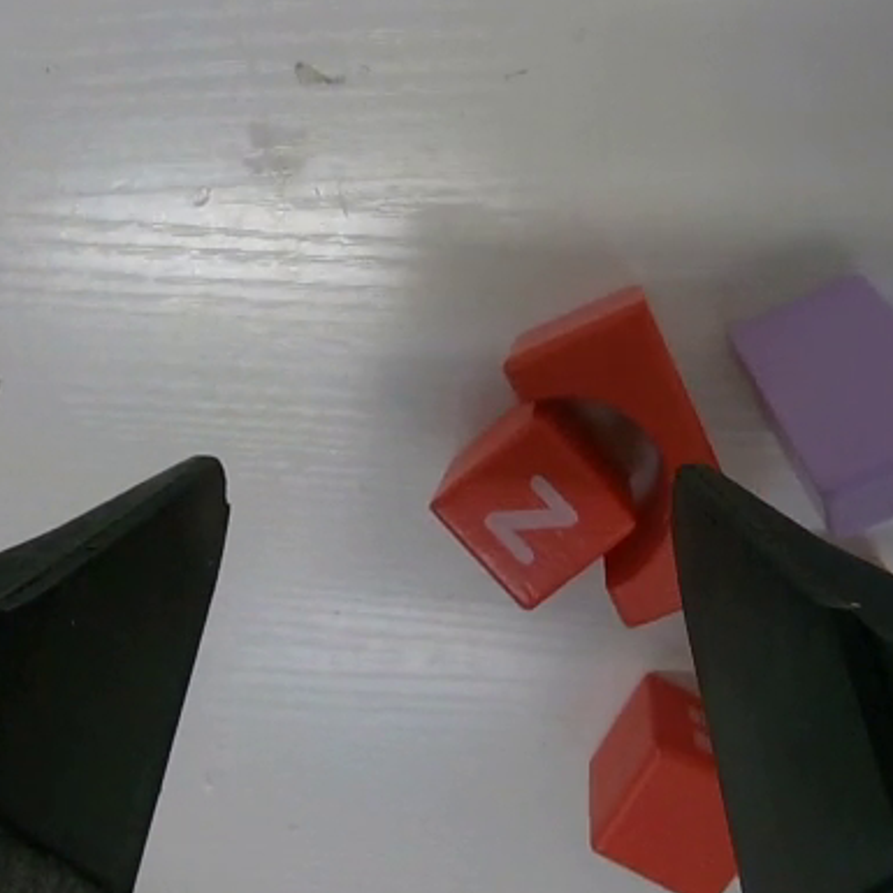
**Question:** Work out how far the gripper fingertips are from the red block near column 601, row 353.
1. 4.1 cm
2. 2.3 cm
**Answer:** 1. 4.1 cm

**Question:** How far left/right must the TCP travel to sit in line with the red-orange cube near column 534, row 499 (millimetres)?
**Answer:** 16 mm right

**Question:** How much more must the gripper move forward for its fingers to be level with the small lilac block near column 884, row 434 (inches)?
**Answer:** 0.3 in

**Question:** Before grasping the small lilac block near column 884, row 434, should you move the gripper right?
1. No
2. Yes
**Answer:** 2. Yes

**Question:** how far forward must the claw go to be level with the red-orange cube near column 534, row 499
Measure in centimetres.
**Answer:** 1.2 cm

